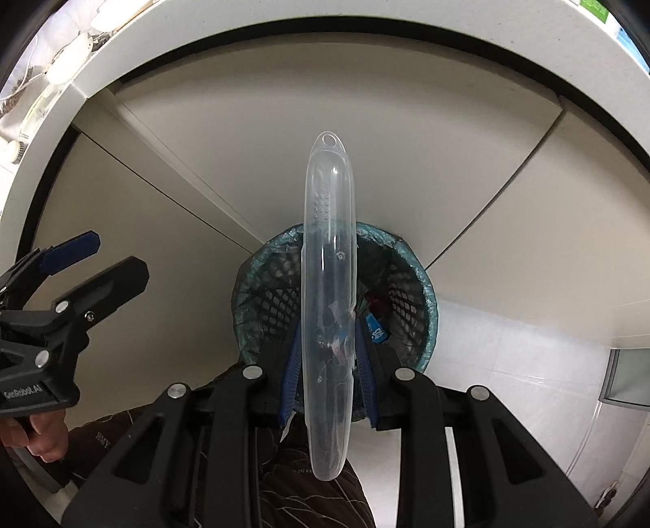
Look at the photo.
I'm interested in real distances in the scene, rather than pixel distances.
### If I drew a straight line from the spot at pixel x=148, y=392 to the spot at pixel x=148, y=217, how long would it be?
14.3 in

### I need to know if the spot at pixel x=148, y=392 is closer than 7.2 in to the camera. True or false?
false

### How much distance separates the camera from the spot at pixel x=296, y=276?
16.0 in

